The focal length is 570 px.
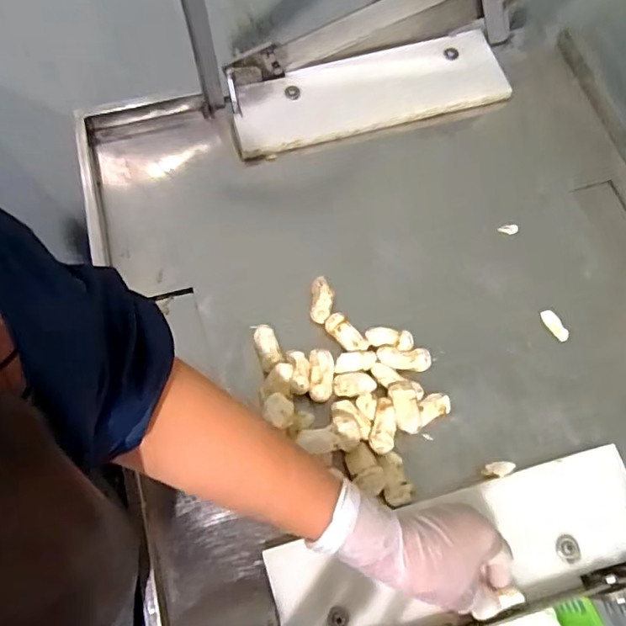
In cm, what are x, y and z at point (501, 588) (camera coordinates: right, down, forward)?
(14.5, 21.3, 43.9)

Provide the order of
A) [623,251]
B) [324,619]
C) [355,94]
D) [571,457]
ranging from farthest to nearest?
[355,94]
[623,251]
[571,457]
[324,619]

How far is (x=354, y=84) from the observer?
642mm

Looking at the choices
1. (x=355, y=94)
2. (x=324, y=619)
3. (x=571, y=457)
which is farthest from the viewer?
(x=355, y=94)

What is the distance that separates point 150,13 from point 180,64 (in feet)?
0.28

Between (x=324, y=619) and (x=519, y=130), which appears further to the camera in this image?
(x=519, y=130)

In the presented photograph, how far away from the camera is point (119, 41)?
0.82m

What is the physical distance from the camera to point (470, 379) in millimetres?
537

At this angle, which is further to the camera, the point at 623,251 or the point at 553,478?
the point at 623,251

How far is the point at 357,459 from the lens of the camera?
19.02 inches

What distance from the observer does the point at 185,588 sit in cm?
46.4

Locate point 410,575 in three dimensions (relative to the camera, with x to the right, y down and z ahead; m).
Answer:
(0.063, 0.169, 0.366)

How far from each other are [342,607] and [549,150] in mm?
505

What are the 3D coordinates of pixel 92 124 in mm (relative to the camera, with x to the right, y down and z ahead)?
(-245, -208, 630)

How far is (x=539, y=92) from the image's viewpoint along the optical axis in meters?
0.65

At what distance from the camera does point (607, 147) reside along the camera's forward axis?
2.026 feet

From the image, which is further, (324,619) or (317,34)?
(317,34)

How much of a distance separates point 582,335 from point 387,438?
22.6cm

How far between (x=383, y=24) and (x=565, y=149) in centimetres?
24.2

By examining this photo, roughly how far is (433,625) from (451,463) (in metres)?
0.13

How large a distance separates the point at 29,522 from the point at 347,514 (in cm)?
19.1

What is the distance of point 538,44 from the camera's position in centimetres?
69.0

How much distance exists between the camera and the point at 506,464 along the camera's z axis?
0.49 m
